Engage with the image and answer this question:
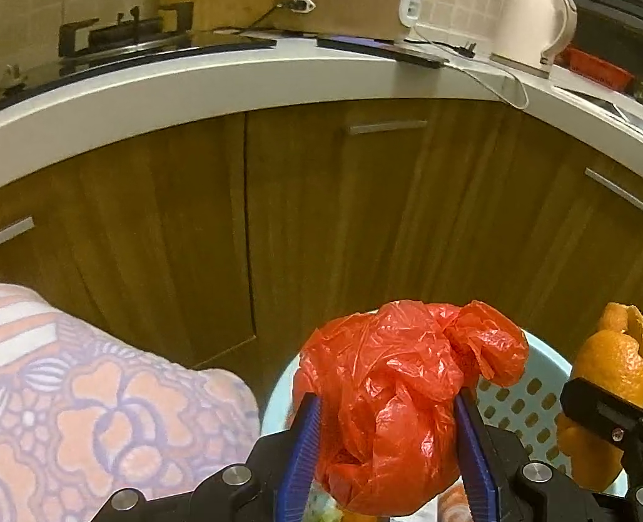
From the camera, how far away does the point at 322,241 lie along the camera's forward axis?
0.549 metres

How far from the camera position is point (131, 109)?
0.283 metres

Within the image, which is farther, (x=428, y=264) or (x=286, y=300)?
(x=428, y=264)

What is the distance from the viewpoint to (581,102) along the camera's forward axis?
1.577ft

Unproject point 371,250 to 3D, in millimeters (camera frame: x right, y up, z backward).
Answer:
(83, 18, -633)

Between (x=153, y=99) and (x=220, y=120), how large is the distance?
0.078 meters

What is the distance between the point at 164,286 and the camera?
420mm

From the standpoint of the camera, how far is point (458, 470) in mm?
99

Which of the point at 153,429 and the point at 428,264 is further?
the point at 428,264

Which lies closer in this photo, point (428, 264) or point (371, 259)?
point (371, 259)

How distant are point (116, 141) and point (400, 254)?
1.724 ft

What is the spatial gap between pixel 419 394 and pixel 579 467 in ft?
0.325

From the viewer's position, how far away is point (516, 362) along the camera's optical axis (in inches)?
4.32

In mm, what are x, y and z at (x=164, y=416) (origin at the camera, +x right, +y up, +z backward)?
(-82, -75, -172)

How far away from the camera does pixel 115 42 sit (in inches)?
16.84

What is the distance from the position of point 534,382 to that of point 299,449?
11.45 inches

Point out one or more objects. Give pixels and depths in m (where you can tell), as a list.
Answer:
- white counter (202, 86): 0.310 m
- light blue perforated trash basket (540, 394): 0.286 m
- floral cloth (45, 442)
- crumpled red plastic bag (396, 399): 0.097 m

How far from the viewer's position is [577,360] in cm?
14.1
